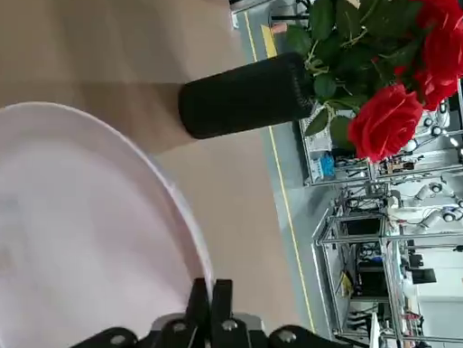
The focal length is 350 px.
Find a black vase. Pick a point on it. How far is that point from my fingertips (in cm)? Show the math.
Where the fingertips would meet: at (216, 293), depth ≈ 15.6 cm
Black vase: at (265, 92), depth ≈ 47.6 cm
Forward = object depth - fingertip depth = 47.6 - 15.6 = 32.0 cm
Right of the fingertips ≈ 4.9 cm
Down from the fingertips ≈ -16.1 cm
Distance = √(forward² + right² + down²) = √(32.0² + 4.9² + (-16.1)²) = 36.2 cm
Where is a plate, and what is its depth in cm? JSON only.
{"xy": [91, 246], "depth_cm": 18.4}
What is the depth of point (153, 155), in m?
0.472
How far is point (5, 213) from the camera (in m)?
0.188
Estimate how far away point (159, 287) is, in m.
0.177
